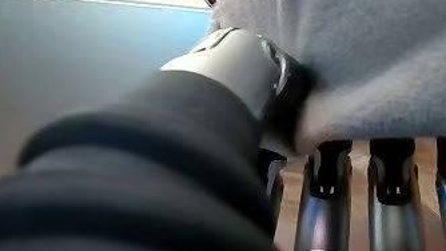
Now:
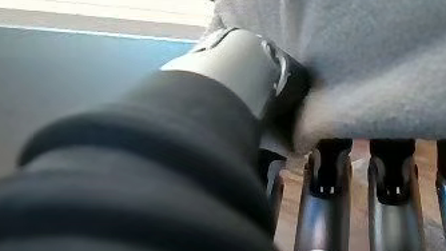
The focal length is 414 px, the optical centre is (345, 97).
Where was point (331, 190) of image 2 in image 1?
moved
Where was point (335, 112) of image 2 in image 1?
moved
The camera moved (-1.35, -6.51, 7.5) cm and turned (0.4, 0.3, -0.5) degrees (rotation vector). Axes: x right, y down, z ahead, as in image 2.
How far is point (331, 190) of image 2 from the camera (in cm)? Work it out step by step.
In image 1: it moved, so can't triangulate
Depth by eye ~ 12.1 cm
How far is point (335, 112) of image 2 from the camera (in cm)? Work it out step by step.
In image 1: it moved, so can't triangulate
Depth by eye ~ 10.6 cm
